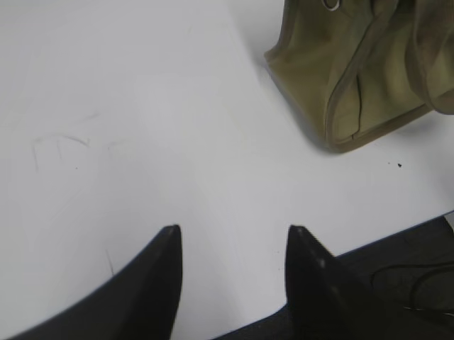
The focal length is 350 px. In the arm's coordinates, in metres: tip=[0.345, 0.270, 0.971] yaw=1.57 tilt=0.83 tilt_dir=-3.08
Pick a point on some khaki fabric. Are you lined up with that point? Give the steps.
Khaki fabric: at (379, 63)
Going straight down, the gripper lands at: (244, 306)
Error right in the picture ≈ 0.121 m
Error up in the picture ≈ 0.192 m
Picture right, in the arm's axes = (cos(yaw), sin(yaw)) = (cos(1.57), sin(1.57)) = (0.001, 1.000)
Picture up, in the arm's axes = (-sin(yaw), cos(yaw)) = (-1.000, 0.001)
Move = error right × picture right + error up × picture up = 0.121 × (0.001, 1.000) + 0.192 × (-1.000, 0.001) = (-0.192, 0.121) m
New position = tip + move = (0.345, 0.270) + (-0.192, 0.121) = (0.153, 0.391) m
Length of the move = √((-0.192)² + 0.121²) = 0.227 m
Lined up (within 0.02 m)? 0.227 ≥ 0.02, so no
